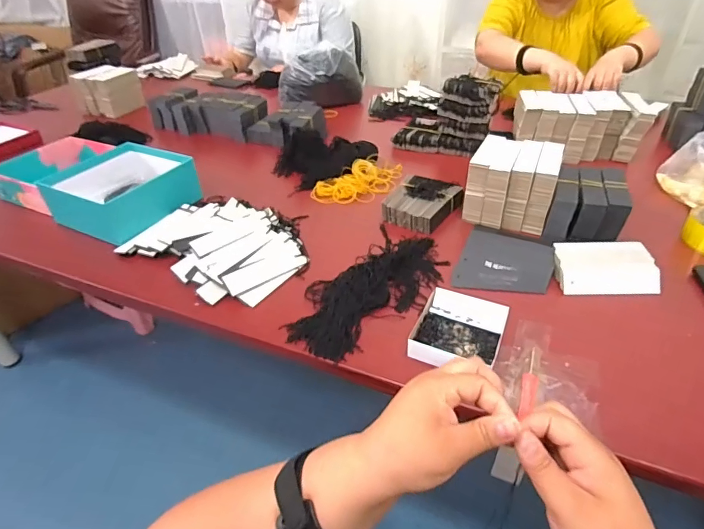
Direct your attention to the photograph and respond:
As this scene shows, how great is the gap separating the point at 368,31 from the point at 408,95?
96.2 centimetres

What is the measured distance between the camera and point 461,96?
906 millimetres

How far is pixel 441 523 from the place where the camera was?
99.5 centimetres

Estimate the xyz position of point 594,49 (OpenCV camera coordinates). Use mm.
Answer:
(740, -656, 1328)

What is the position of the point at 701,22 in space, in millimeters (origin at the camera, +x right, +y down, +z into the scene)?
(1217, -844, 1514)

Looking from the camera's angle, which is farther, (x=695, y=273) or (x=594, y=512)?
(x=695, y=273)

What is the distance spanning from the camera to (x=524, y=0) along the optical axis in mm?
1355

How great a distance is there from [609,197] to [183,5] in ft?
7.592

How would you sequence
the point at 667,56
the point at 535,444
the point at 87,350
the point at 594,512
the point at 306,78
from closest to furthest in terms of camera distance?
the point at 594,512, the point at 535,444, the point at 306,78, the point at 87,350, the point at 667,56

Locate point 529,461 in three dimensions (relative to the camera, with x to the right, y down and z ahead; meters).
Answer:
(0.125, 0.139, 0.309)

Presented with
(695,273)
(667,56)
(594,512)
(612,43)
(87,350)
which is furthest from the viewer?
(667,56)

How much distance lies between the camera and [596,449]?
0.300 meters

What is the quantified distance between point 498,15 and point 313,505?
4.825ft

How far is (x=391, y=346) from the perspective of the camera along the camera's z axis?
54.9 centimetres

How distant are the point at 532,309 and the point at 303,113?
0.709m

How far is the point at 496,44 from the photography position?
4.113 ft

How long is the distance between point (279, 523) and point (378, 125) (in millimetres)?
1011

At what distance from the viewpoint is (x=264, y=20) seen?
67.65 inches

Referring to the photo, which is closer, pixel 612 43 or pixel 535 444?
pixel 535 444

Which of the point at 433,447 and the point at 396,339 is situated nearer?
the point at 433,447

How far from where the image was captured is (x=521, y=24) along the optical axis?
4.474ft

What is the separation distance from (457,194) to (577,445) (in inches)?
20.96

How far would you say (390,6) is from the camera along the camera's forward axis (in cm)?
187.5
